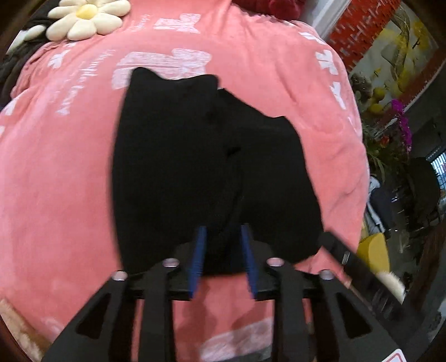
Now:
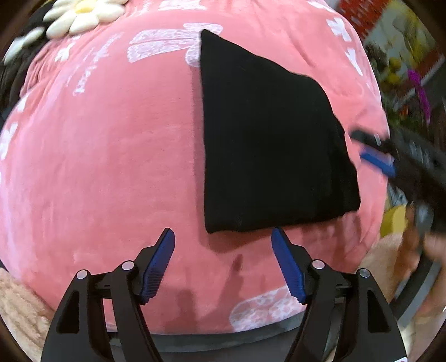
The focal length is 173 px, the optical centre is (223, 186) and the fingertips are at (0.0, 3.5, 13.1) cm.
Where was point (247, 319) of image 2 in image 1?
[219, 351]
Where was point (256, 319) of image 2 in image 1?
[226, 352]
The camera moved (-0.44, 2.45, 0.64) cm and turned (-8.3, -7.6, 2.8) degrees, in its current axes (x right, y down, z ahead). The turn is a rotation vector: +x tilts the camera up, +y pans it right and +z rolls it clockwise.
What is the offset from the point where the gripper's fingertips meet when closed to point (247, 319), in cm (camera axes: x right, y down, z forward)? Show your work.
Match in image 1: (219, 351)
Lens distortion: too large to triangulate
Depth by eye ≈ 16.0 cm
Right of the camera ≈ 2.9 cm
Down from the camera ≈ 16.0 cm
Offset = (right, down, depth) − fingertips = (2.9, 16.0, 16.0) − (0.0, 3.5, 13.1) = (2.9, 12.5, 2.9) cm
Between the fingers? no
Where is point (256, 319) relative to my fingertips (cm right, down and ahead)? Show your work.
Match in image 1: (226, 352)
Lens distortion: too large to triangulate
Depth by eye ≈ 16.1 cm
Right of the camera ≈ 4.0 cm
Down from the camera ≈ 16.3 cm
Offset = (right, down, depth) − fingertips = (4.0, 16.3, 16.1) − (0.0, 3.5, 13.1) = (4.0, 12.8, 3.0) cm
Between the fingers? no
